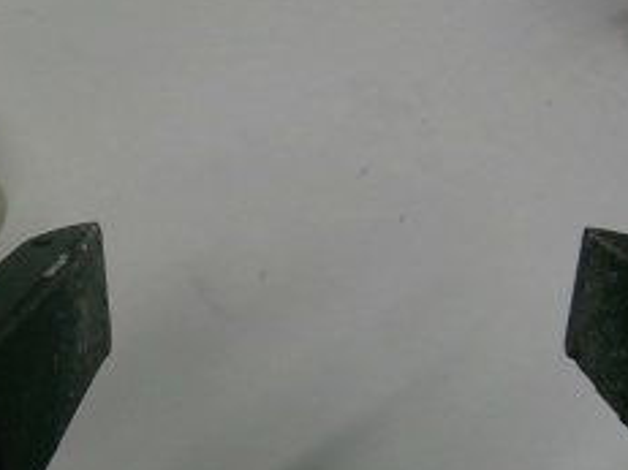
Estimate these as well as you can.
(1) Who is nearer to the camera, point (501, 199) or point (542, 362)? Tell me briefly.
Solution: Going with point (542, 362).
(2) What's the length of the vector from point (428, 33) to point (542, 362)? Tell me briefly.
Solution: It comes to 14.5 centimetres.
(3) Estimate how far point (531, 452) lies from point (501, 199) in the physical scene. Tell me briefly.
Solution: Just about 8.5 centimetres.
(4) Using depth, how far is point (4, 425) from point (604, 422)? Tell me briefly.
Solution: 15.9 centimetres or so.
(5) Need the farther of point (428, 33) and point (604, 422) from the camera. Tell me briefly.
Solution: Probably point (428, 33).
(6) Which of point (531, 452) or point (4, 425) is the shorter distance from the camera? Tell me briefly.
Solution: Looks like point (4, 425).
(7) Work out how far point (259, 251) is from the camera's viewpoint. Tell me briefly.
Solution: The camera is 18.6 centimetres from point (259, 251).
